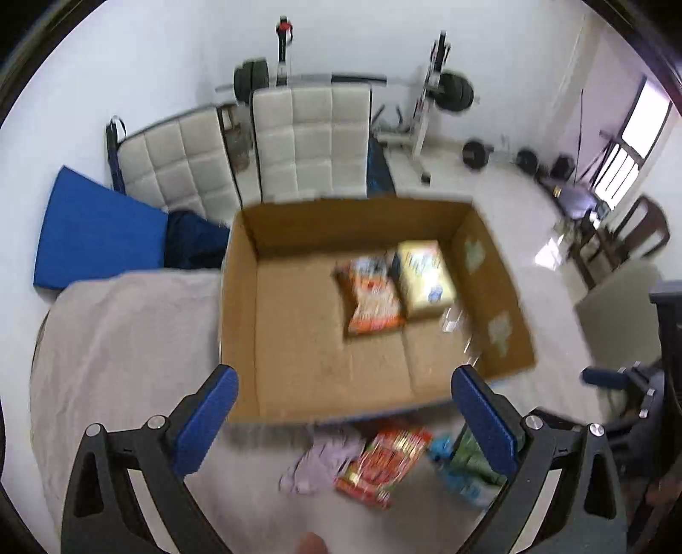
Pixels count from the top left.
[request] i need the depth for the cardboard box located at (x=243, y=307)
Give it in cm. Use a full sentence.
[reply] The depth of the cardboard box located at (x=243, y=307) is 30.3 cm.
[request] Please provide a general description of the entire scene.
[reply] A wide-angle view shows a room in which a table covered with a pale cloth holds several items, including an open container and some packages. Black gripper jaws with blue pads extend into the foreground. Chairs with pale, quilted-looking backs stand behind the table, and weightlifting equipment is visible farther back near a white wall.
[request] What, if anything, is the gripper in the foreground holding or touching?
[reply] The gripper does not appear to be holding anything, as its jaws are open.
[request] distance camera point (x=459, y=220)
Give it in cm. Use a full sentence.
[reply] In this image, the depth of point (x=459, y=220) is roughly 37.2 cm.
[request] Which is the far one, point (x=288, y=160) or the barbell rack located at (x=431, y=85)? Use a full sentence.
[reply] Of point (x=288, y=160) and the barbell rack located at (x=431, y=85), the more remote from the camera is the barbell rack located at (x=431, y=85).
[request] i need the depth for the orange-and-white bag located at (x=371, y=298)
Give it in cm. Use a full sentence.
[reply] Relative to the camera, the orange-and-white bag located at (x=371, y=298) sits at a depth of 35.1 cm.
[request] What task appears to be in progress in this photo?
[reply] Packing or unpacking items with a cardboard box.
